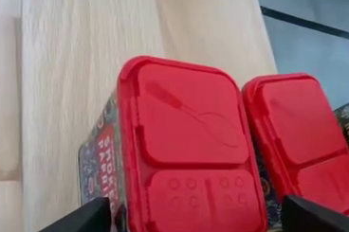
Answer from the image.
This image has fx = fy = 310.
The TCP must translate sideways to align with the red-lidded tin seen at (187,170), by 0.4 centimeters left.
To line up on the red-lidded tin seen at (187,170), the camera view shows the gripper should go up.
